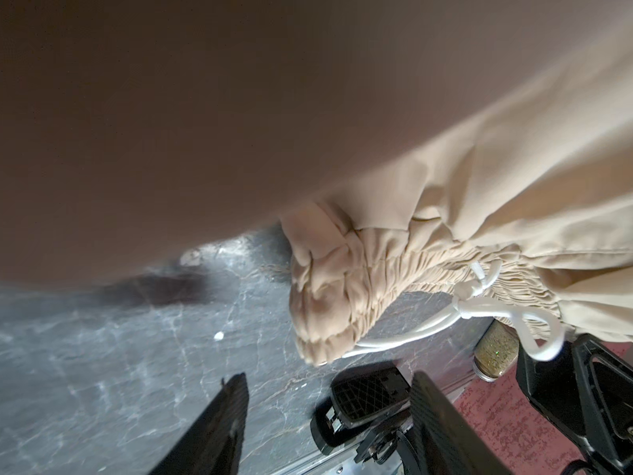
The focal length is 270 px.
Input: Is the surface at (607, 356) in front of the surface at (469, 361), as seen from the camera? Answer yes or no.
Output: Yes
Input: For the log: distance between the surface at (59, 358) and the surface at (373, 338) (cm)? Roughly is fine.
Output: 18 centimetres
Input: Between the surface at (154, 344) and the surface at (604, 264), which is further from where the shot was taken?
Output: The surface at (604, 264)
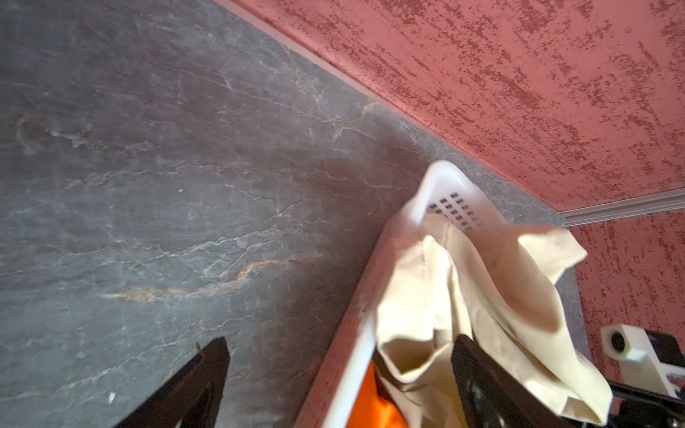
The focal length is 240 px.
Input: Is the surface at (97, 237) in front of the surface at (267, 171), as seen from the camera? Answer yes or no.
Output: Yes
Input: For the log: distance between the surface at (373, 16) and the surface at (261, 47) (cm)? Roughly is fine.
Output: 15 centimetres
Input: Between the surface at (138, 298) and the surface at (315, 90), which is further from where the shot was taken?
Output: The surface at (315, 90)
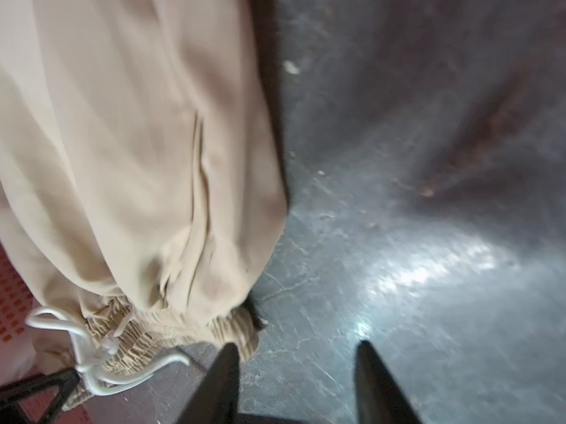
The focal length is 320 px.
Input: Is the surface at (474, 395) in front of the surface at (439, 176), as seen from the camera? Answer yes or no.
Output: No
Input: For the log: distance between the surface at (283, 6) and the surface at (320, 417) (cm)? Roughly is fine.
Output: 21 centimetres
Input: Between the surface at (374, 45) and the surface at (472, 307), which is further from where the shot was taken?
Output: The surface at (472, 307)
